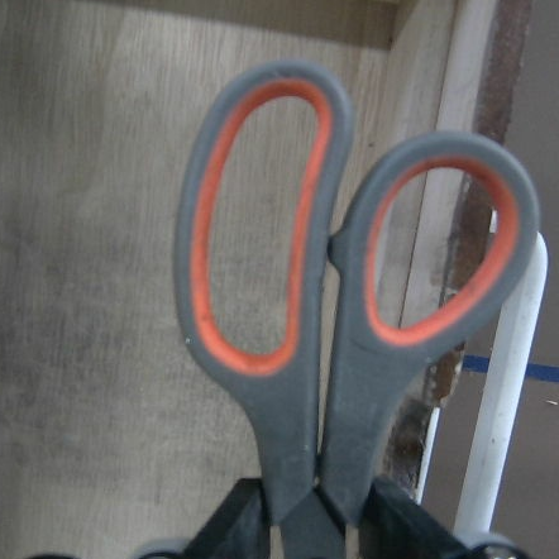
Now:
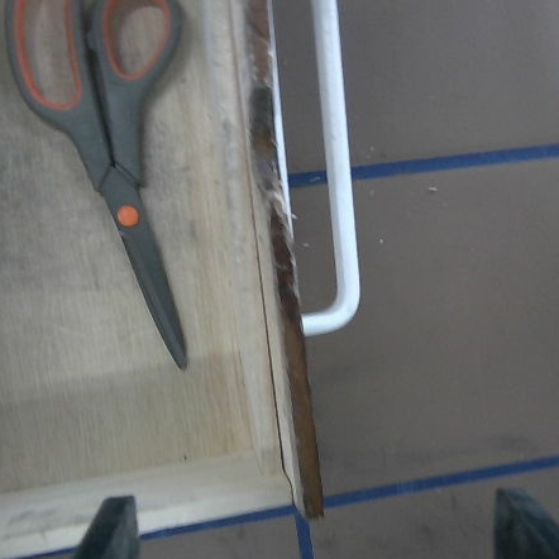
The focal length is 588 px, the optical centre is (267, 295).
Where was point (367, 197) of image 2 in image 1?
[480, 392]
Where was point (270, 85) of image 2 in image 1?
[447, 405]
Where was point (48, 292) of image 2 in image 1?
[100, 493]
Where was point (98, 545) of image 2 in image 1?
on the gripper
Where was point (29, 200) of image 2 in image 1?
[107, 387]
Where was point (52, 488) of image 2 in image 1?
out of view
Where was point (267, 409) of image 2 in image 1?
out of view
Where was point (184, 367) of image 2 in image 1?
out of view
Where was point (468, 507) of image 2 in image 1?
out of view
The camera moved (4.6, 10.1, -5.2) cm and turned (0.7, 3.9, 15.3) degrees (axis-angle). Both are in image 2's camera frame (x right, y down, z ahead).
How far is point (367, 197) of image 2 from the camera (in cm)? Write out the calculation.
Same point in image 1: (480, 392)
Lens distortion: small
With the camera's turn undone = (480, 392) rotated by (-0.7, -3.9, -15.3) degrees = (455, 344)
Disparity in y = 344 − 197 = 147 px
Pixels from centre = 344 − 295 = 49 px
Depth = (focal length × move down − pixels from centre × move ahead) ÷ disparity = (588 × 10.1 − 49 × (-5.2)) ÷ 147 = (5938.8 − (-254.8)) ÷ 147 = 6193.6 ÷ 147 = 42.1 cm
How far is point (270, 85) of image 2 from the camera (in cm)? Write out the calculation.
Same point in image 1: (447, 405)
Lens distortion: small
With the camera's turn undone = (447, 405) rotated by (-0.7, -3.9, -15.3) degrees = (428, 365)
Disparity in y = 365 − 85 = 280 px
Pixels from centre = 365 − 295 = 70 px
Depth = (focal length × move down − pixels from centre × move ahead) ÷ disparity = (588 × 10.1 − 70 × (-5.2)) ÷ 280 = (5938.8 − (-364)) ÷ 280 = 6302.8 ÷ 280 = 22.5 cm
